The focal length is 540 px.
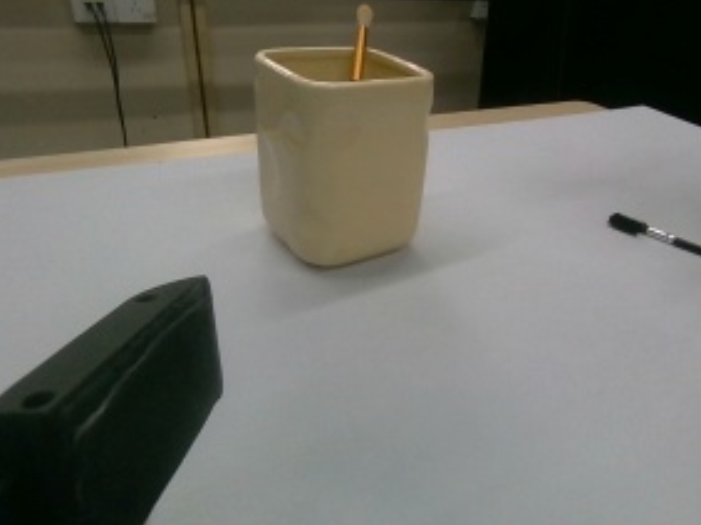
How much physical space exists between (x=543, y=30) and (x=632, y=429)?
144.9 centimetres

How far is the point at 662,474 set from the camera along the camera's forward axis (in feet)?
0.667

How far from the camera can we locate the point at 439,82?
6.103ft

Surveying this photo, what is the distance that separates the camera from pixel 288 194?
0.306m

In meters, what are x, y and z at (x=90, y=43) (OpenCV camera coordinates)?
(-0.594, -0.507, 1.318)

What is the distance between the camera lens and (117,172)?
43.1 centimetres

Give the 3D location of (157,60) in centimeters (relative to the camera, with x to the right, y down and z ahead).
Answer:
(-47.7, -50.6, 140.9)

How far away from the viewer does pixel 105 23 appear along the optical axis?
51.30 inches

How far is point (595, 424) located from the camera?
22.5 centimetres

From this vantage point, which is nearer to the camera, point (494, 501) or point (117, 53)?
point (494, 501)

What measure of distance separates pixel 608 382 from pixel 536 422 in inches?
1.94

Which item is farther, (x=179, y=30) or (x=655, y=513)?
(x=179, y=30)

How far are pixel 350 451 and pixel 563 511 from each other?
8.4cm

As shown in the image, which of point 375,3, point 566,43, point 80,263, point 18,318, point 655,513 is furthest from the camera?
point 375,3

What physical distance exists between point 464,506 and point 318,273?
0.536ft

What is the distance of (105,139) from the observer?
1.438 m

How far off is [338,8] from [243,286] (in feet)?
4.800

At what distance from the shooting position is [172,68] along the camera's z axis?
1.435 meters

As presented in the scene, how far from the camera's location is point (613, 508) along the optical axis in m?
0.191

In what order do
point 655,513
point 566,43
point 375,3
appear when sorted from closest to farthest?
1. point 655,513
2. point 566,43
3. point 375,3

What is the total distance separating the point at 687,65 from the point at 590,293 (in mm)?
1143

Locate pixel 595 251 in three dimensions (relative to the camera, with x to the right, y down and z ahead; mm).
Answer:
(169, -8, 351)

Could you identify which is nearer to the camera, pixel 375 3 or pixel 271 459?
pixel 271 459
